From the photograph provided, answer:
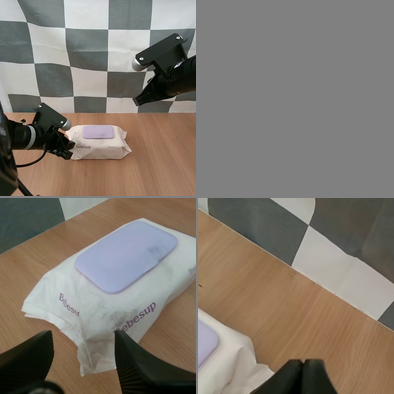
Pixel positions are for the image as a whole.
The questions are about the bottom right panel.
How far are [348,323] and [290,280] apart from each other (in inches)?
4.24

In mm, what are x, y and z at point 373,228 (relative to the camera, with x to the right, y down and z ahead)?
(87, -75, 336)

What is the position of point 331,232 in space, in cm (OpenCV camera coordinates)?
(4.6, -8.3, 40.1)

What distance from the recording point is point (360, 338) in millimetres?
450

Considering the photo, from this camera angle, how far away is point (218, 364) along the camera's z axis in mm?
316

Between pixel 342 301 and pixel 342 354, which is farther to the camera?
pixel 342 301

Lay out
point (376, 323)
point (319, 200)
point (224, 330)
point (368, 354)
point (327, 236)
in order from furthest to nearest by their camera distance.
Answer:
point (376, 323) > point (368, 354) > point (327, 236) > point (319, 200) > point (224, 330)

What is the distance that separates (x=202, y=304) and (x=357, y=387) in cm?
23.0

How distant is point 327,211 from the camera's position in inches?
14.56

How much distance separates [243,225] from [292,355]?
0.213m

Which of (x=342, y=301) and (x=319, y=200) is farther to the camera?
(x=342, y=301)

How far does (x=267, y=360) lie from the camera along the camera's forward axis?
40.2 centimetres

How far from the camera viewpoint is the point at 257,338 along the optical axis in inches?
16.31

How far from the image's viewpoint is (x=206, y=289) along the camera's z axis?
435 mm

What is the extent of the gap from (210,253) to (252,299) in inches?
3.71

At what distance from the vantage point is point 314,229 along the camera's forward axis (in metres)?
0.419

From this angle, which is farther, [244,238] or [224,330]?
[244,238]

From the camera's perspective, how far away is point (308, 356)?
416mm

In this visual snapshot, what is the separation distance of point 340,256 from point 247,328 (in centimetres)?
15.7

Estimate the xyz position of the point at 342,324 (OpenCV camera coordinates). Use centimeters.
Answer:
(6.9, 4.2, 45.6)

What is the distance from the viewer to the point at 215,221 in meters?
0.500

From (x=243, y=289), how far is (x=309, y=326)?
10.5 cm

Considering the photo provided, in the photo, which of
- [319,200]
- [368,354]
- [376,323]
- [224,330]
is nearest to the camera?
[224,330]
